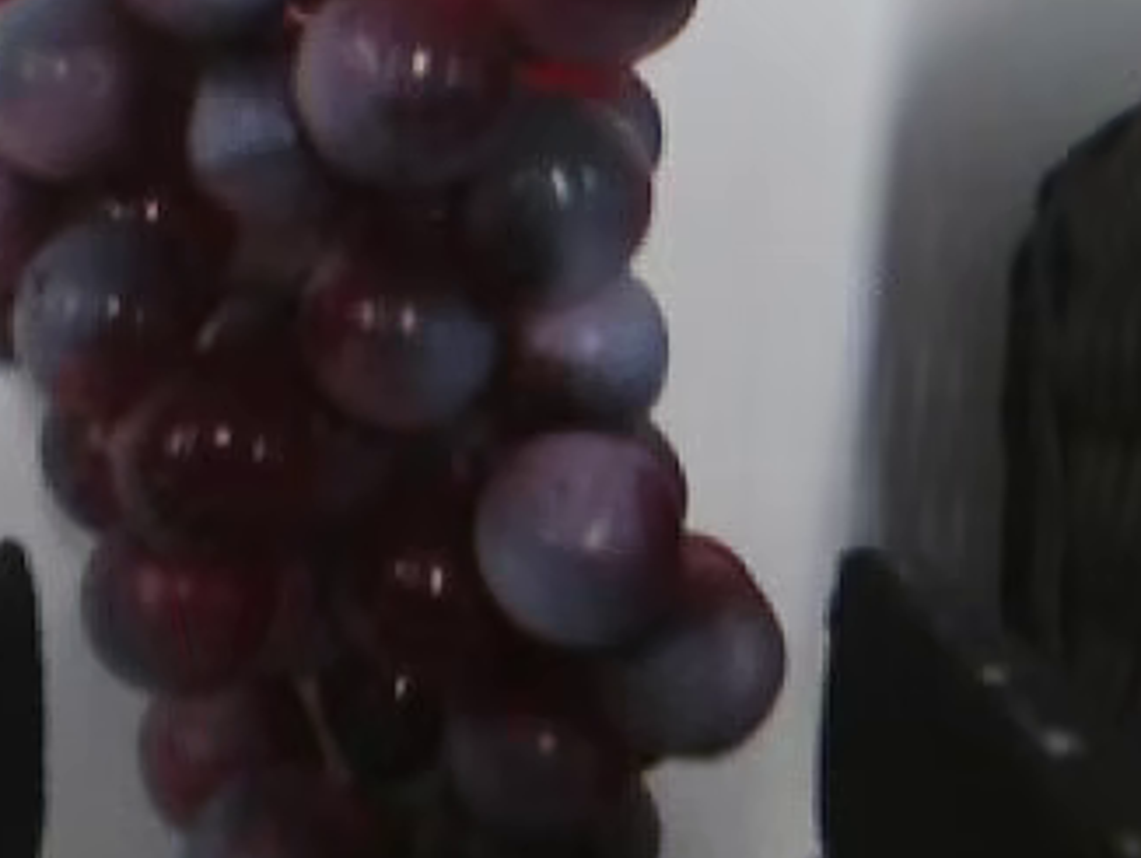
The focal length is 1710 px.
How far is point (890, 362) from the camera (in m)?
0.232
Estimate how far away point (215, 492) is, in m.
0.152
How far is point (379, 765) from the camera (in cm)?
16.3
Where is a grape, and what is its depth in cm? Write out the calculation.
Location: (323, 372)
Opposite edges: (304, 320), (486, 381)
Apparent size = √((486 - 304)² + (381 - 320)²) = 192 px
True size ≈ 1.7 cm
Distance from the camera = focal length · true size / apparent size = 1710 · 1.7 / 192 = 15.1 cm
